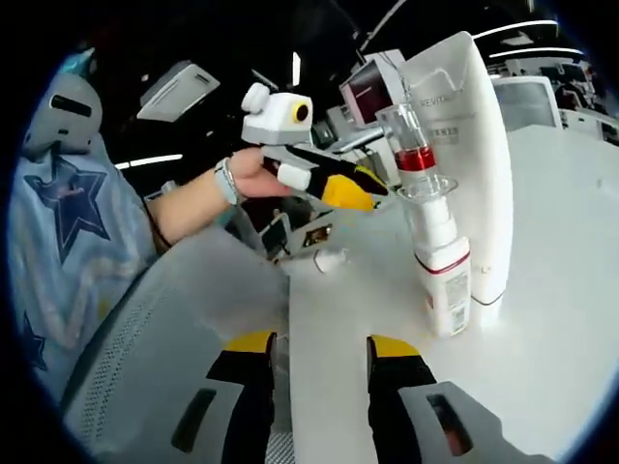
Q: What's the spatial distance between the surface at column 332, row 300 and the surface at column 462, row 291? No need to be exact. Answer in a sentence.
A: That's roughly 159 millimeters.
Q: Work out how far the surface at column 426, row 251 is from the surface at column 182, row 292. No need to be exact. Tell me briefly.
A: Close to 251 millimeters.
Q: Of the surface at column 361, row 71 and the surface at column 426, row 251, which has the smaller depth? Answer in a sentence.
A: The closer one is the surface at column 426, row 251.
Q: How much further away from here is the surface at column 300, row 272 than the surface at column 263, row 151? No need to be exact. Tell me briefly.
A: Estimated 112 millimeters.
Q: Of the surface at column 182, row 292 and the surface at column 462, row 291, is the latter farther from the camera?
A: No
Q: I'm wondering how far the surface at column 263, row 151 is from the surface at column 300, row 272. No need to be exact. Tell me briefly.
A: approx 187 millimeters
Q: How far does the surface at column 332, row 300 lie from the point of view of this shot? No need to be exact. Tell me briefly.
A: Maybe 236 millimeters.
